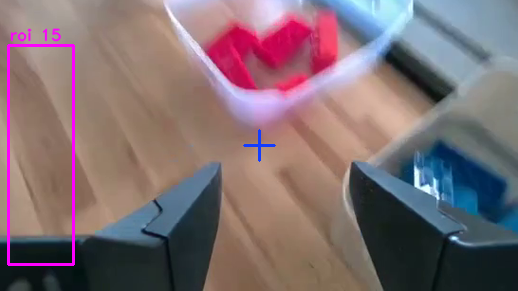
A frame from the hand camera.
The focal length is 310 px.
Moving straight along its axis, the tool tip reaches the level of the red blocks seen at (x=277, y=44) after 0.237 m.
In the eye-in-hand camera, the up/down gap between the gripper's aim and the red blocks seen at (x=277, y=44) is 0.017 m up.
